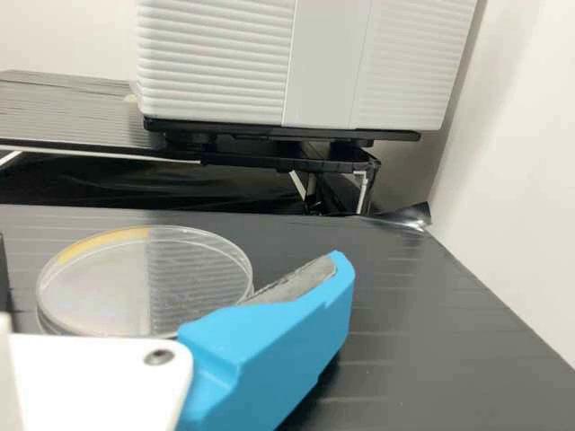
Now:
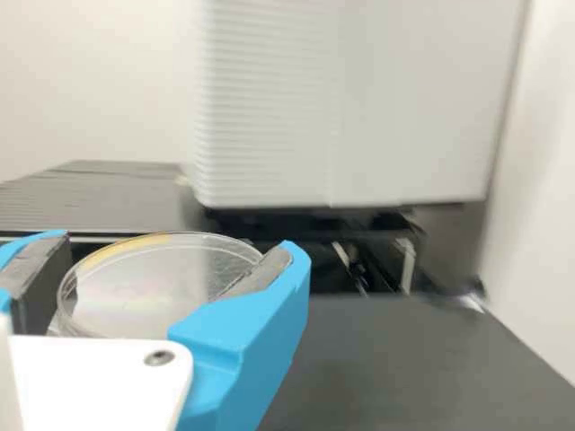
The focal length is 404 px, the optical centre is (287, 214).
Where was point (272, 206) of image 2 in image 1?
[221, 121]
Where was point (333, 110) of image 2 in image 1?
[292, 16]
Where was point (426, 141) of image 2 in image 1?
[389, 62]
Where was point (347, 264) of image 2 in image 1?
[304, 198]
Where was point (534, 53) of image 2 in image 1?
out of view
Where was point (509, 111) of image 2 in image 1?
[477, 37]
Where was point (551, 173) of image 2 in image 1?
[509, 104]
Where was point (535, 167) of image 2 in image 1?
[495, 97]
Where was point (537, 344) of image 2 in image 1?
[475, 273]
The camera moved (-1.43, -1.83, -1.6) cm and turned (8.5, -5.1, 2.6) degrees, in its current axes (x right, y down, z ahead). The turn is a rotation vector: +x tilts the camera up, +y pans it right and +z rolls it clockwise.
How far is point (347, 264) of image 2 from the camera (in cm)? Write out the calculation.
Same point in image 1: (304, 198)
Lens distortion: small
With the camera's turn undone = (304, 198) rotated by (-8.5, 5.1, -2.6) degrees = (341, 257)
Parallax in y = 257 − 264 = -7 px, too small to triangulate
Depth ≈ 77.2 cm
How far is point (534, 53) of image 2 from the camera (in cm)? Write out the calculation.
Same point in image 1: out of view, so can't triangulate
Depth ≈ 40.4 cm
